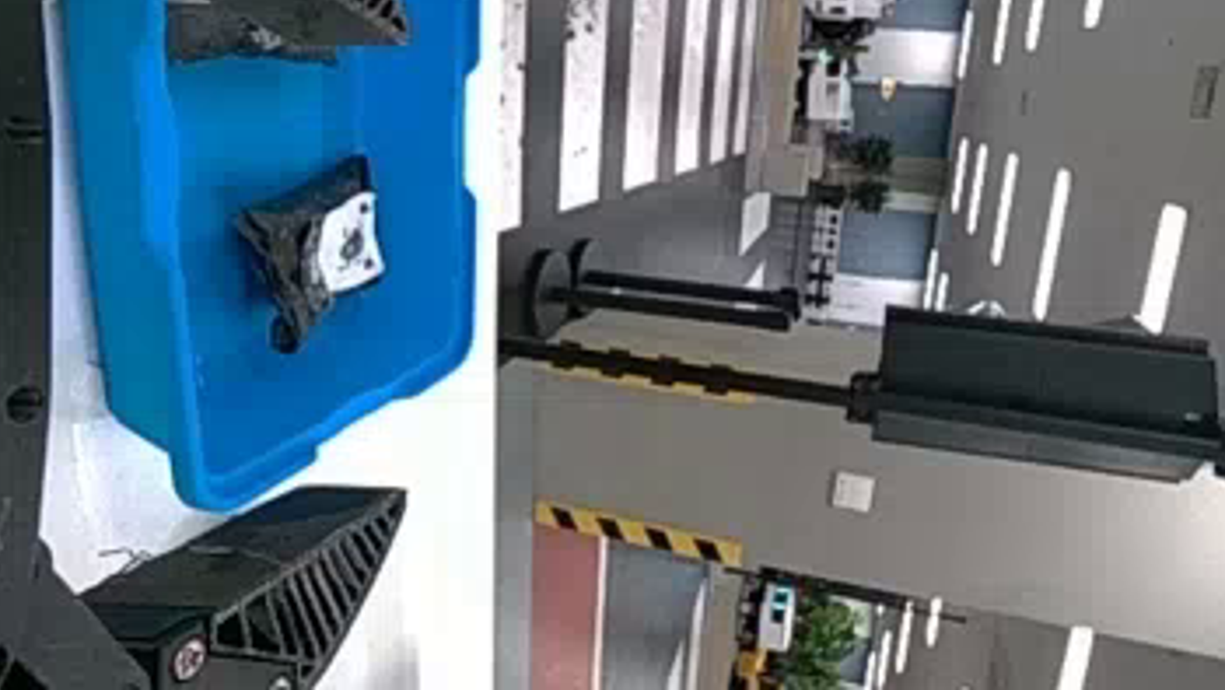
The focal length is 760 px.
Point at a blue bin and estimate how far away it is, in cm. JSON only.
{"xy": [208, 134], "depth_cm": 39.4}
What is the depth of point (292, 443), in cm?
37.8
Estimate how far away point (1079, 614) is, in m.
2.469
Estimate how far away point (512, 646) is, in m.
2.870
